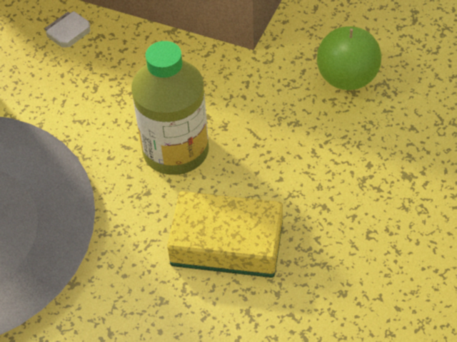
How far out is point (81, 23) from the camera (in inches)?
40.49

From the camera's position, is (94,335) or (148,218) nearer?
(94,335)

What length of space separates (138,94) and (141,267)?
0.15 metres

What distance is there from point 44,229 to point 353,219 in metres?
0.27

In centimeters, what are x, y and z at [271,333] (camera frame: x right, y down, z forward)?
(3.5, 13.3, 82.0)

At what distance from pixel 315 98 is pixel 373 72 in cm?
6.2

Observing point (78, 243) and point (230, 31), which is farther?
point (230, 31)

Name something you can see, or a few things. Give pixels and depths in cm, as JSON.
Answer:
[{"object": "bottle", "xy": [171, 111], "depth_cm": 84.9}, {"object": "sponge", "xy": [226, 234], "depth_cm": 84.1}]

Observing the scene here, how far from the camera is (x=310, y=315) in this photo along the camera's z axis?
0.83m

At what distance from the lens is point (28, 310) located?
826 mm

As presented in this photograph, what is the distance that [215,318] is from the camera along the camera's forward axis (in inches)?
32.70

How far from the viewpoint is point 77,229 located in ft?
2.86

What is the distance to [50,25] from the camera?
1.03 metres

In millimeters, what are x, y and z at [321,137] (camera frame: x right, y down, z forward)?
(87, -31, 940)

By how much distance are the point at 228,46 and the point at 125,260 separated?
0.27 metres

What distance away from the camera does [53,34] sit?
102.0cm

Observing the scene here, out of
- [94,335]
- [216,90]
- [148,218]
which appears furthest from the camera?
[216,90]

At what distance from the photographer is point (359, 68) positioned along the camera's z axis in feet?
3.06
